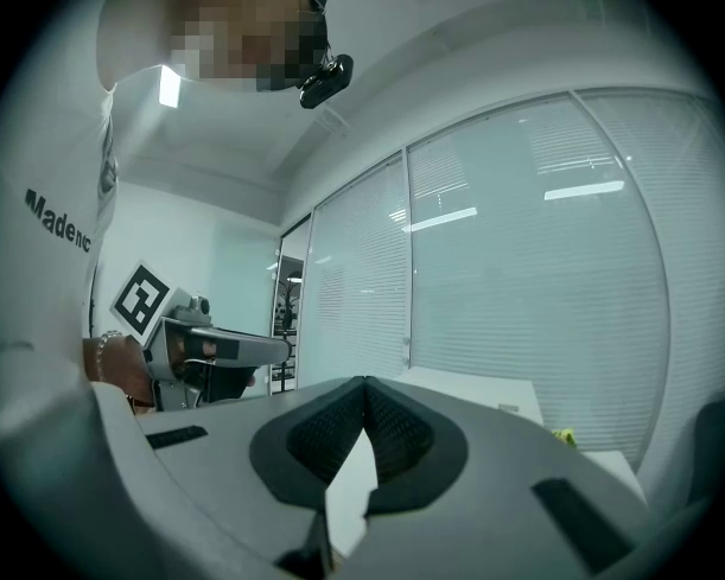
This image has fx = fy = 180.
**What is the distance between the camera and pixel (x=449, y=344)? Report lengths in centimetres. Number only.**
66.8

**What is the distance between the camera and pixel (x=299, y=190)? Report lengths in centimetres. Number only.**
210.5

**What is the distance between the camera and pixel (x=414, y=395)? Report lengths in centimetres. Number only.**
8.0

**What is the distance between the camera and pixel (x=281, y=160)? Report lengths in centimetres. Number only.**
211.5

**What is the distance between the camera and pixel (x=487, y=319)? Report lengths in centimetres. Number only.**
58.3

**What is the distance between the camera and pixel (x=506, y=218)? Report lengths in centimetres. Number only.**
57.1

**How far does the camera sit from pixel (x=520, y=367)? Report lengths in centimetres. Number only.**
46.7

